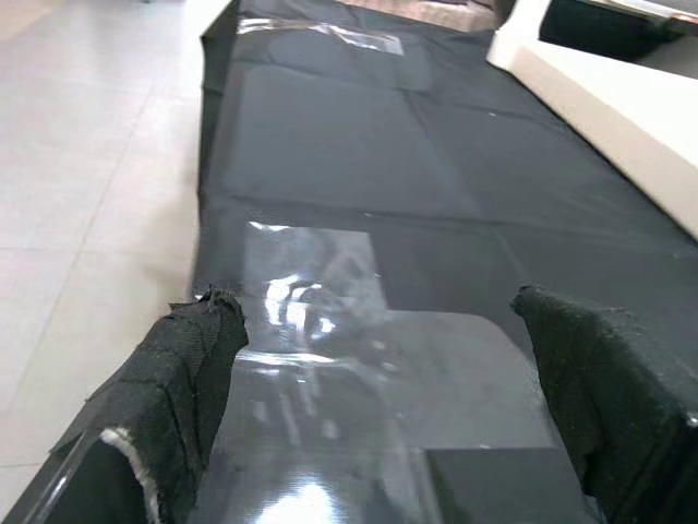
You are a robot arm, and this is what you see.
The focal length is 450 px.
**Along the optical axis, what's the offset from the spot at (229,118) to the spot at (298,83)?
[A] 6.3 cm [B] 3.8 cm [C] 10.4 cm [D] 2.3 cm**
A

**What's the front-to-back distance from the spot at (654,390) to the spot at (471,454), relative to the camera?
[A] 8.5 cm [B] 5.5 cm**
A

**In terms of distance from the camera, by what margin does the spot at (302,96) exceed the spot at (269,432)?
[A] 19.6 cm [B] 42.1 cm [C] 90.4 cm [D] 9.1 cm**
A

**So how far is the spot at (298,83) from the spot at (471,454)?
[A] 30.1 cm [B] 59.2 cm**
A

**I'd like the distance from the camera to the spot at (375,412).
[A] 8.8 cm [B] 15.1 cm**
B

